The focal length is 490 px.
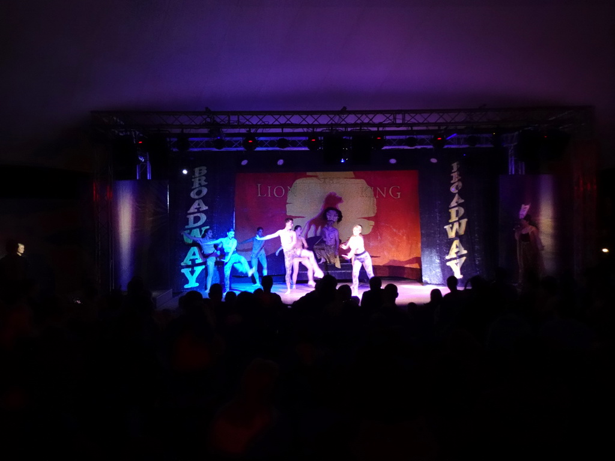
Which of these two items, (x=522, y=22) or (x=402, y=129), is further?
(x=402, y=129)

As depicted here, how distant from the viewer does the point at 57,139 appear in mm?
8828

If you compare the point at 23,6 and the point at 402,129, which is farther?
the point at 402,129

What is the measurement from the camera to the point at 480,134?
10172 millimetres

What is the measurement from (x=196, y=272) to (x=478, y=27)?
24.1 ft

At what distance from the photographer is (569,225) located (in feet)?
31.1

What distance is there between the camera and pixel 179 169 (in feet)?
36.3

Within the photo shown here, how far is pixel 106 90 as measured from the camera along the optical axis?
26.5 ft

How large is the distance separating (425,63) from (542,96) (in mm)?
2376

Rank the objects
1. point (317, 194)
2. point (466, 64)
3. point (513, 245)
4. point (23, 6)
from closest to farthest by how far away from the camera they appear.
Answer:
point (23, 6), point (466, 64), point (513, 245), point (317, 194)

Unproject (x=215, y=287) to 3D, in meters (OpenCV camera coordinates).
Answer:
(-0.89, 0.56, 4.77)

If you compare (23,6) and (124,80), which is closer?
(23,6)

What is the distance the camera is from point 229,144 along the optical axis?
36.3ft

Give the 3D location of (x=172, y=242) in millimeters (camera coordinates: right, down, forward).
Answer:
(-3034, 276, 11000)

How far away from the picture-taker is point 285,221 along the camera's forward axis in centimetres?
1148

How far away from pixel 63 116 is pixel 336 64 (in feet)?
15.7

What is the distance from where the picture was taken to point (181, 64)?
25.5ft

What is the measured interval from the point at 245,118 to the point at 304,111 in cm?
126

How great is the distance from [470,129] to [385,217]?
3099 mm

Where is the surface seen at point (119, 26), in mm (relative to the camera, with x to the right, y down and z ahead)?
(-2706, -2940, 7059)

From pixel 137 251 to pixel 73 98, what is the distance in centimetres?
304

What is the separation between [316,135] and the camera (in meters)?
9.14

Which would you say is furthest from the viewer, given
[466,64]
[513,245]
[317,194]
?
[317,194]
